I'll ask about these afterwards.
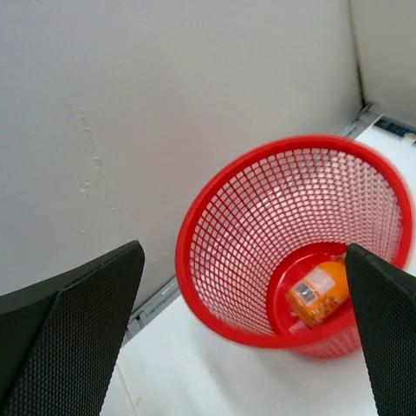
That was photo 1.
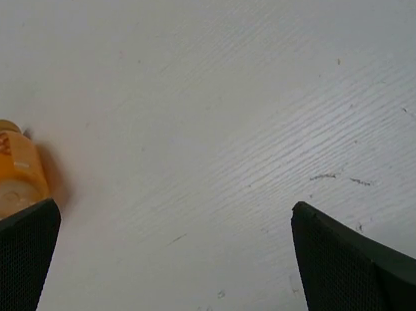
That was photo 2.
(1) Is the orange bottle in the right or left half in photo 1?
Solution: right
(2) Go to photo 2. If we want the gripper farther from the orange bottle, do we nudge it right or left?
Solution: right
